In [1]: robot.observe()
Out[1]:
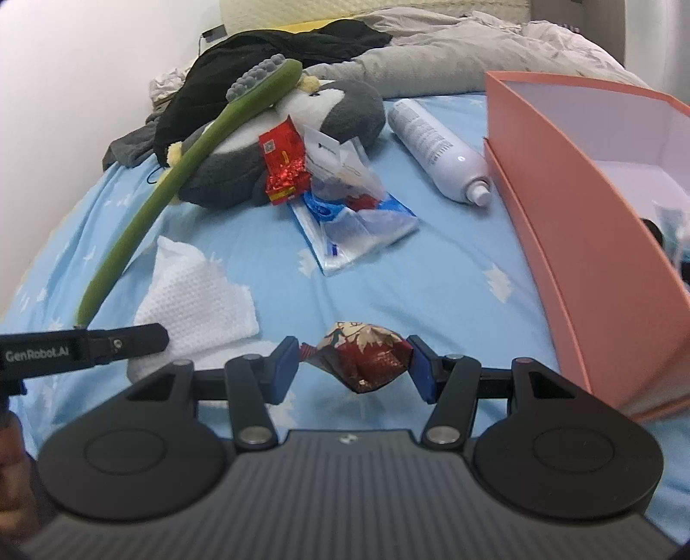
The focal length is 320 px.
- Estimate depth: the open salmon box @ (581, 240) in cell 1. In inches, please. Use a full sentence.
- The distance from the camera to the open salmon box @ (581, 240) in cell 1 is 5.6 inches.
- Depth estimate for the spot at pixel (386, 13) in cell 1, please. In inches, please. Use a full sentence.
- The camera sees the spot at pixel (386, 13) in cell 1 at a depth of 31.4 inches.
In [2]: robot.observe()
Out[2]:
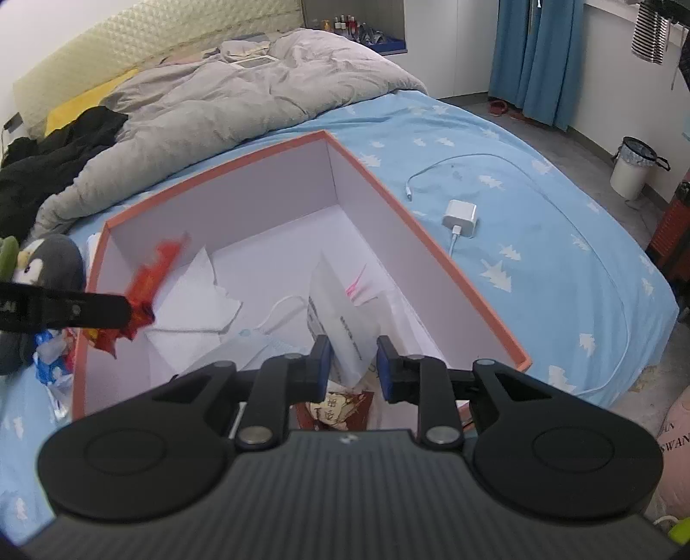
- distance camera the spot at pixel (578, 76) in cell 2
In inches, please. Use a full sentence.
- Seen from the camera, the spot at pixel (578, 76) in cell 2 lies at a depth of 50.6 inches.
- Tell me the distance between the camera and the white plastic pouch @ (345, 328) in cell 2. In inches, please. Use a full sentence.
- The camera is separated from the white plastic pouch @ (345, 328) in cell 2 by 5.5 inches.
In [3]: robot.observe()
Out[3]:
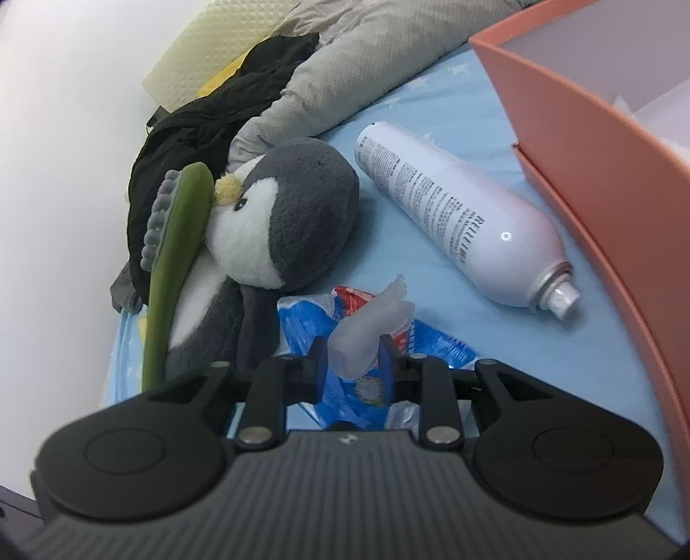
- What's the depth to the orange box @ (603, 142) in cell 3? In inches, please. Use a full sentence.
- The orange box @ (603, 142) in cell 3 lies at roughly 3.0 inches from the camera.
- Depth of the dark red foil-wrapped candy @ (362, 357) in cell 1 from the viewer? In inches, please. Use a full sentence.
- Looking through the camera, the dark red foil-wrapped candy @ (362, 357) in cell 1 is about 5.1 inches away.
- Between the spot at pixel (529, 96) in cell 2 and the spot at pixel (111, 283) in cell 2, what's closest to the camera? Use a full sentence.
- Of the spot at pixel (529, 96) in cell 2 and the spot at pixel (111, 283) in cell 2, the one in front from the camera's view is the spot at pixel (111, 283) in cell 2.
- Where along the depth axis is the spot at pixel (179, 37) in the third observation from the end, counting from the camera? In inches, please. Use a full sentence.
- The spot at pixel (179, 37) in the third observation from the end sits 56.6 inches from the camera.
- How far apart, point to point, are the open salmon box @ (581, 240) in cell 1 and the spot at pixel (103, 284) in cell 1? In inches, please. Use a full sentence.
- Going straight from the open salmon box @ (581, 240) in cell 1 to the spot at pixel (103, 284) in cell 1 covers 17.2 inches.
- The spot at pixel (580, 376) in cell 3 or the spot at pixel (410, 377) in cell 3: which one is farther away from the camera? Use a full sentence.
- Ranking the spot at pixel (580, 376) in cell 3 and the spot at pixel (410, 377) in cell 3 by depth, the farther comes out as the spot at pixel (580, 376) in cell 3.
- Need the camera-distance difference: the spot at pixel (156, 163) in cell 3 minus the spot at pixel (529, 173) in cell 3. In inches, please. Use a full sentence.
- How much farther the spot at pixel (156, 163) in cell 3 is than the spot at pixel (529, 173) in cell 3 from the camera: 10.1 inches.
